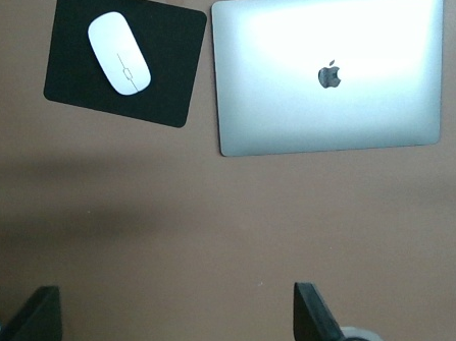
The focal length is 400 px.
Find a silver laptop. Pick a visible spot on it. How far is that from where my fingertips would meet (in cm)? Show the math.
Where the fingertips would meet: pixel (179, 293), depth ≈ 16.4 cm
Silver laptop: pixel (324, 72), depth ≈ 52.9 cm
Ahead = object depth - fingertip depth = 52.9 - 16.4 = 36.5 cm
Right of the fingertips ≈ 17.2 cm
Down from the fingertips ≈ -15.8 cm
Total distance = sqrt(ahead^2 + right^2 + down^2) = sqrt(36.5^2 + 17.2^2 + (-15.8)^2) = 43.3 cm
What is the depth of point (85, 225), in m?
0.59
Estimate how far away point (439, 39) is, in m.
0.52
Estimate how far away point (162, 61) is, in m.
0.54
